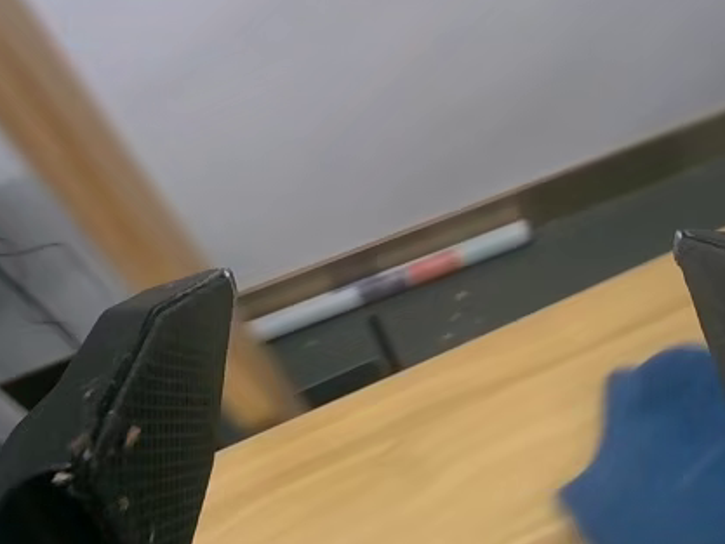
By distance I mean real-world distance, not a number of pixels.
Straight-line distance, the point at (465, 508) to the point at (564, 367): 0.08 m.
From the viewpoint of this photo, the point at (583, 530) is 0.27 m away.
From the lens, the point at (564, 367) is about 0.32 m away.
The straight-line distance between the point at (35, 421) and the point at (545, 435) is 0.27 m.
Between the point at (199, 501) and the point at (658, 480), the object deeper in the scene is the point at (658, 480).
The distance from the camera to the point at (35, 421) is 0.07 m.
